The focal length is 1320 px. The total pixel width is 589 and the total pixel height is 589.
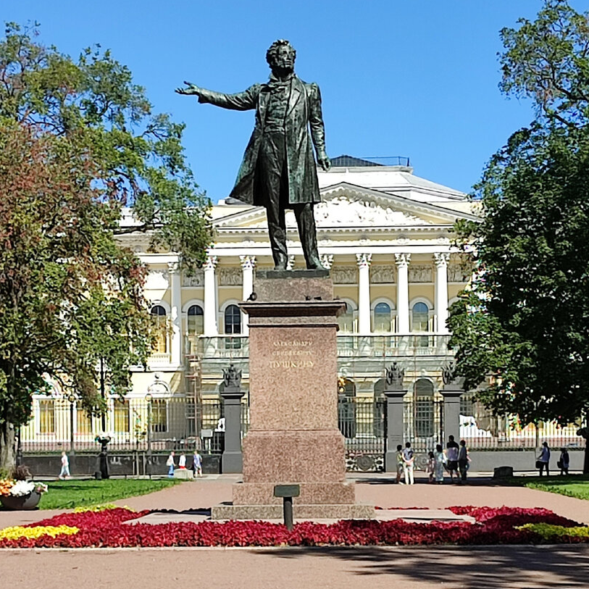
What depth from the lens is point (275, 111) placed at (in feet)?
56.3

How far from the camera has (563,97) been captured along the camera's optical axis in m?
42.5

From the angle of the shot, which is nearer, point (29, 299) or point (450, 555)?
point (450, 555)

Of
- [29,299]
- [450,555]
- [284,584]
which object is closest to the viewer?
[284,584]

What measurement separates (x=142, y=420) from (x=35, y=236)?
34003 millimetres

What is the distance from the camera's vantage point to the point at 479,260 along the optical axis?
40570mm

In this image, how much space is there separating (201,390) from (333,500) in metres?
51.9

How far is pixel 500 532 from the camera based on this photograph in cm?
1529

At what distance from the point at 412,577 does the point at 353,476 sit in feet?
118

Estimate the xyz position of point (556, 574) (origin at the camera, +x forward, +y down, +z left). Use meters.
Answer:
(12.14, 2.58, -2.40)

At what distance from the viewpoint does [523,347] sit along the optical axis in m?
38.2

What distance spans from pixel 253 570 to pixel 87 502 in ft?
46.2

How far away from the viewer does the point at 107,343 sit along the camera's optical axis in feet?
112

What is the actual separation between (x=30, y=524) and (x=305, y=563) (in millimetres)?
6546

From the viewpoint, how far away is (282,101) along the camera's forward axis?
1717 cm

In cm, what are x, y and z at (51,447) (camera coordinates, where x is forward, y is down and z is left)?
(5786, 673, 1069)

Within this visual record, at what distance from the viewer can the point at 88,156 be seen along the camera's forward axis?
118 feet

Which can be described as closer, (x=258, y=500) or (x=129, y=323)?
(x=258, y=500)

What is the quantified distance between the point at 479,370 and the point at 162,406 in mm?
37811

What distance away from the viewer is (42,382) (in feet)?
115

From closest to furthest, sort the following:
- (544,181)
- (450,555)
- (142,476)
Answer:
(450,555) < (544,181) < (142,476)

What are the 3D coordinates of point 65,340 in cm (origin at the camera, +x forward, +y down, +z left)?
(3406, 118, 593)

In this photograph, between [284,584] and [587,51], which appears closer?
[284,584]
